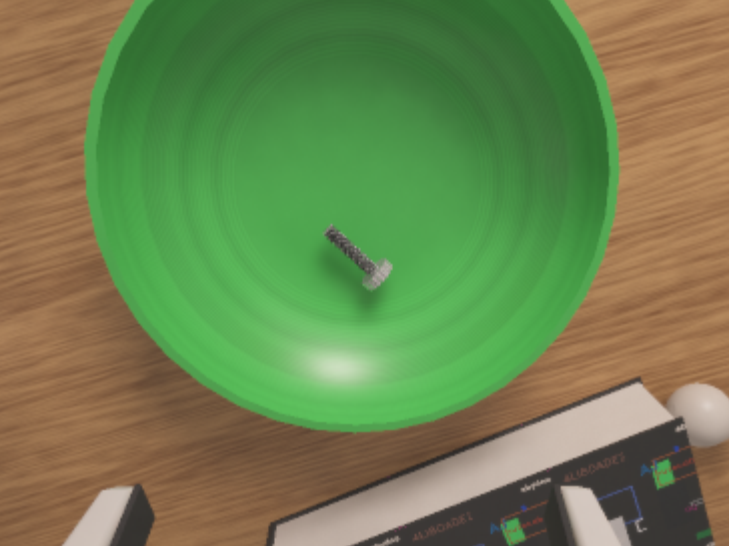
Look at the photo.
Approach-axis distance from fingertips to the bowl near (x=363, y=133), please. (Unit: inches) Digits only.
4.4
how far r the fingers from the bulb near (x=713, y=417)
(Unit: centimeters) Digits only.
15.8
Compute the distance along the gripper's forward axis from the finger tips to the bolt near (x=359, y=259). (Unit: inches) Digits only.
3.6
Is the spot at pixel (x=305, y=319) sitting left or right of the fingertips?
left
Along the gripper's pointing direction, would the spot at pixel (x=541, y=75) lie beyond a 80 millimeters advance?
yep
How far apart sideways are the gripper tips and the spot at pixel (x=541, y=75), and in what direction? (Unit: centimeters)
5.4 to the right
